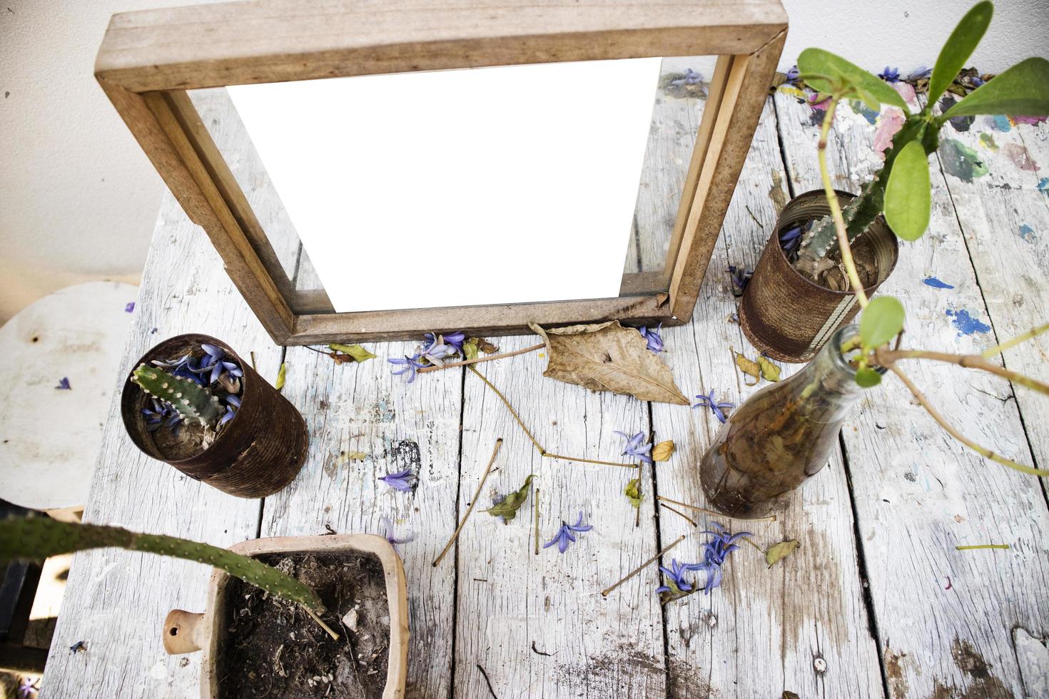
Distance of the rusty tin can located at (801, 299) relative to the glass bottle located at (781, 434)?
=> 11.1 cm.
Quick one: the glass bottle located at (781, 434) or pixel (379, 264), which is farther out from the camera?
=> Pixel (379, 264).
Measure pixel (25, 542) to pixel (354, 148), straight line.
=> 27.7 cm.
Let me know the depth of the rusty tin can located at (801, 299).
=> 58.4 cm.
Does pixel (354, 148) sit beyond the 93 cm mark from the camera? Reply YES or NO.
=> NO.
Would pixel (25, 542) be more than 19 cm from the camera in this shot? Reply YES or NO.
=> YES.
